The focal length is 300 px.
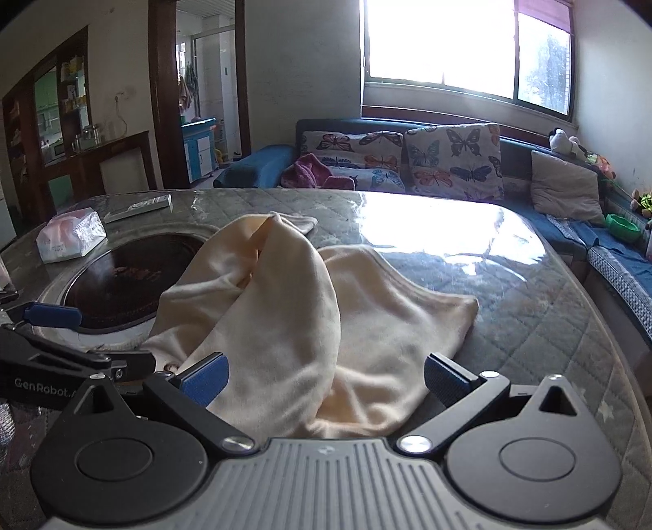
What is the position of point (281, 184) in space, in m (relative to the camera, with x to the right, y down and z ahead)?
(-0.229, -0.517, 1.515)

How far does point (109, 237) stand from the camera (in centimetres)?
45.7

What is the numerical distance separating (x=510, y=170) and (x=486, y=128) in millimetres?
337

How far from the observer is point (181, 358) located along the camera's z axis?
207 millimetres

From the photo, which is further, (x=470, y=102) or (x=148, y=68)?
(x=470, y=102)

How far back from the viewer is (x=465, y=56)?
6.261 ft

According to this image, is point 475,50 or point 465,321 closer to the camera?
point 465,321

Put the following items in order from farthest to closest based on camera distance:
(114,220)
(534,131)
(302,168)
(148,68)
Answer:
(534,131) > (148,68) > (302,168) > (114,220)

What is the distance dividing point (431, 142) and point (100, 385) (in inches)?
74.31

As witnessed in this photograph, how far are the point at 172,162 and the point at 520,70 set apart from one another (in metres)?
3.286

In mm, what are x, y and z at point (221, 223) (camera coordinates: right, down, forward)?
(-170, -97, 470)

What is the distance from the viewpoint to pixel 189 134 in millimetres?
2565

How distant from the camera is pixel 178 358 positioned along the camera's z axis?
0.674ft

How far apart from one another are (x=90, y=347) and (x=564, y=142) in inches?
100.97

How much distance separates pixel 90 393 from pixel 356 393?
0.174 m

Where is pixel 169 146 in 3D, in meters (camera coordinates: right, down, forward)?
(-1.338, -1.169, 2.160)

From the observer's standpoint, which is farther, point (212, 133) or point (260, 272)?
point (212, 133)

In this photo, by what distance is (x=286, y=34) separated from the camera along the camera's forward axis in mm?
1500

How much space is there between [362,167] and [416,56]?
1465 mm

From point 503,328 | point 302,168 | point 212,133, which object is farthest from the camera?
point 212,133

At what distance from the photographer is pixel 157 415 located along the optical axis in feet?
0.233

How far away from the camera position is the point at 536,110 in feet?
6.358

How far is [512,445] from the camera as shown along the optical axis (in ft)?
0.162
